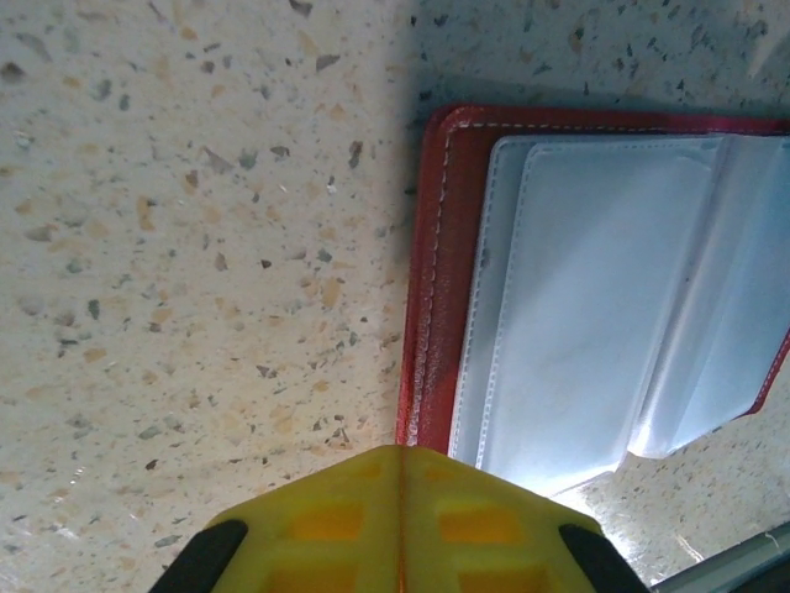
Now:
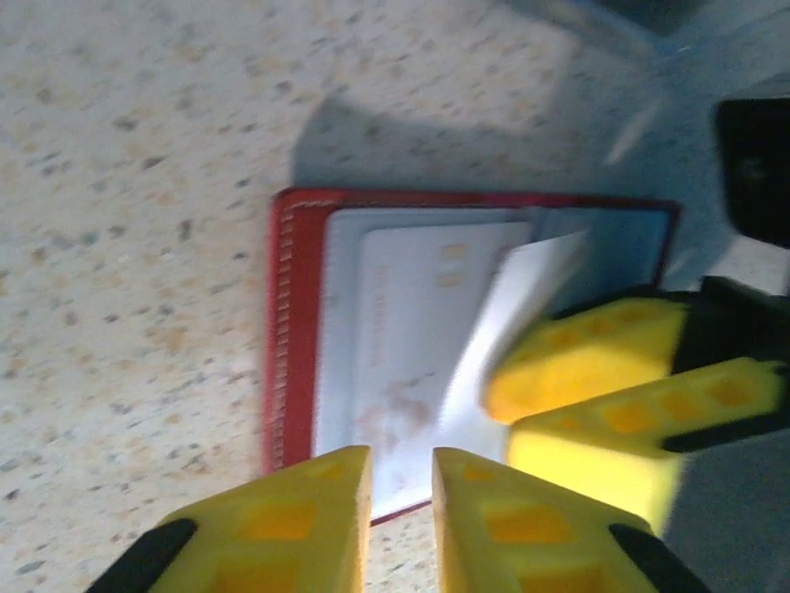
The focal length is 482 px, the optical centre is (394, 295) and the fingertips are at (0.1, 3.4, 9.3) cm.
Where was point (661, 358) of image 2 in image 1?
out of view
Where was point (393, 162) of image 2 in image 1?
[592, 75]
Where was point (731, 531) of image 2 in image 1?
out of view
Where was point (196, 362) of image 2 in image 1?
[351, 320]
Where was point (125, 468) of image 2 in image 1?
[266, 440]
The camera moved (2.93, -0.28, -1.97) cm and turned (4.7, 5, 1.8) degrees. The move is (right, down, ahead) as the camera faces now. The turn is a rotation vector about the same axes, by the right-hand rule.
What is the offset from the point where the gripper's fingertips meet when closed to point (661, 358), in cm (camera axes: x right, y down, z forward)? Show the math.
Same point in image 1: out of view, so can't triangulate
Depth by eye ≈ 14.6 cm
Right of the camera = (x − centre x) × depth ÷ focal length = (661 − 394) × 14.6 ÷ 482 = 8.1 cm
Down from the camera = (y − centre y) × depth ÷ focal length = (358 − 295) × 14.6 ÷ 482 = 1.9 cm
Offset = (right, down, depth) − fingertips = (8.1, 1.9, 14.6) − (0.1, 3.4, 9.3) = (8.0, -1.5, 5.3) cm
Between the fingers? no
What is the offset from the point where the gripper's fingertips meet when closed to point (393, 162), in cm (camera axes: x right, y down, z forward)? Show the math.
Same point in image 1: (592, 75)
Lens distortion: small
Without the rotation = (592, 75) rotated by (-4.7, -5, -1.8) degrees = (533, 122)
Parallax in x = 533 − 393 = 140 px
Pixels from centre = 533 − 394 = 139 px
Depth = (focal length × move right − pixels from centre × move ahead) ÷ parallax = (482 × 2.93 − 139 × (-1.97)) ÷ 140 = (1412.26 − (-273.83)) ÷ 140 = 1686.09 ÷ 140 = 12.0 cm
Right of the camera = (x − centre x) × depth ÷ focal length = (393 − 394) × 12.0 ÷ 482 = 0.0 cm
Down from the camera = (y − centre y) × depth ÷ focal length = (162 − 295) × 12.0 ÷ 482 = -3.3 cm
Offset = (right, down, depth) − fingertips = (0.0, -3.3, 12.0) − (0.1, 3.4, 9.3) = (-0.1, -6.7, 2.7) cm
Between the fingers? no
